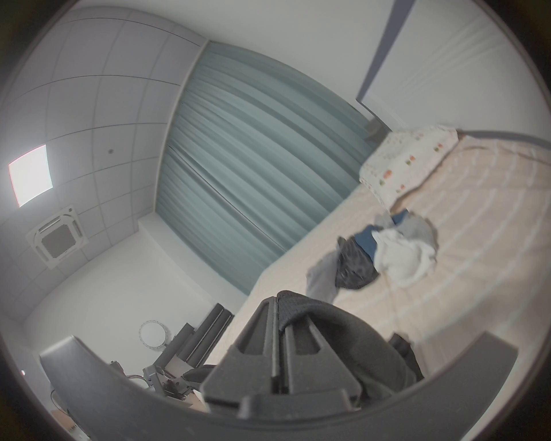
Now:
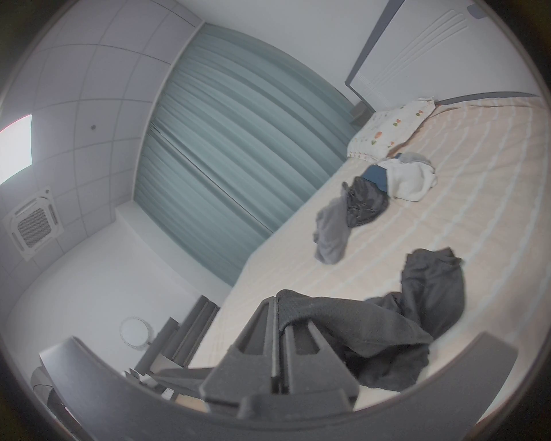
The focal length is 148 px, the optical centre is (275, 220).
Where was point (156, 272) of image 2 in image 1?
[176, 280]
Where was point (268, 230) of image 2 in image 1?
[280, 248]
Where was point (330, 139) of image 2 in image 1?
[343, 158]
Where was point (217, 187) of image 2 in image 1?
[232, 205]
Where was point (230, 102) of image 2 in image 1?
[239, 122]
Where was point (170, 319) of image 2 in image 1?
[187, 324]
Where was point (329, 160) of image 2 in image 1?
[342, 180]
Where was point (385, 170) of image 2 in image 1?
[376, 244]
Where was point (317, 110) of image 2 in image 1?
[328, 127]
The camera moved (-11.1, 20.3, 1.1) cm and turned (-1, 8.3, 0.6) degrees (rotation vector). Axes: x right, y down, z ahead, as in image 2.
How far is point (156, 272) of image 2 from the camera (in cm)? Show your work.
In image 1: (176, 280)
Lens distortion: too large to triangulate
Depth ≈ 221.6 cm
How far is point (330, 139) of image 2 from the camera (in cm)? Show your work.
In image 1: (343, 158)
Lens distortion: too large to triangulate
Depth ≈ 135.5 cm
